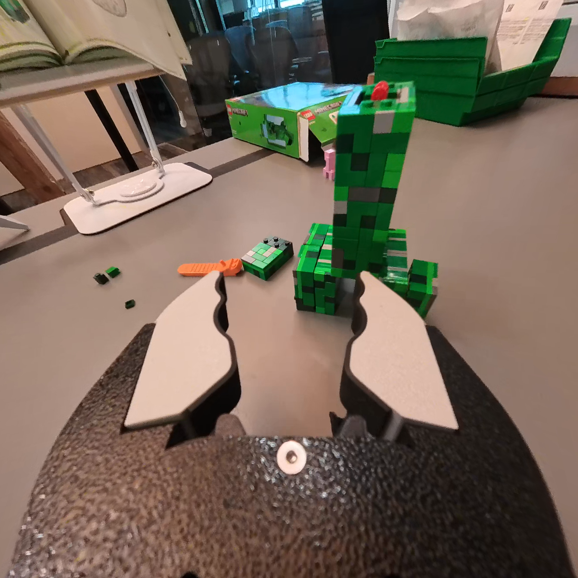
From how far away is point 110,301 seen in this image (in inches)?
9.53

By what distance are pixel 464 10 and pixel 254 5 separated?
4.642 meters

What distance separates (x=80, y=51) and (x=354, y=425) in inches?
17.63

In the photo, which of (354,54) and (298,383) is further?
(354,54)

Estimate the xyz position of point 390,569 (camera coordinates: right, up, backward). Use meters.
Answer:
(0.015, -0.043, -0.037)

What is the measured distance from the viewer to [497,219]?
262 mm

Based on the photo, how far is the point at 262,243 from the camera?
255 mm

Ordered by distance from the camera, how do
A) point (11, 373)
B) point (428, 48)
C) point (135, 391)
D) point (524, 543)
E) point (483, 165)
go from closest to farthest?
1. point (524, 543)
2. point (135, 391)
3. point (11, 373)
4. point (483, 165)
5. point (428, 48)

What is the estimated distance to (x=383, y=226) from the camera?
13.1 centimetres

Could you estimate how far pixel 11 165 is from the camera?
1653 millimetres

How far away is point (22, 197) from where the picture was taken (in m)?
2.493

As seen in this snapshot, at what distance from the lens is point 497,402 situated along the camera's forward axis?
0.209ft

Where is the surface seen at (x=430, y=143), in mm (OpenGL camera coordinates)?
(252, 260, -433)

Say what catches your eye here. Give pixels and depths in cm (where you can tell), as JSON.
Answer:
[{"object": "white book stand", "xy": [137, 191], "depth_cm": 39.8}, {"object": "open booklet", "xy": [62, 34], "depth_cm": 26.3}, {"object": "small flat green lego panel", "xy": [268, 257], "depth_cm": 23.8}, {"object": "green lego box", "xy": [269, 119], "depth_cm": 45.6}, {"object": "green bin", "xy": [453, 78], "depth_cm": 44.7}, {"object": "orange brick separator", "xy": [209, 268]}]

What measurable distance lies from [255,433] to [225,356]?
0.098 meters

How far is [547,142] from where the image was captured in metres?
0.377

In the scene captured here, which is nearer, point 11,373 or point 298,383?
point 298,383
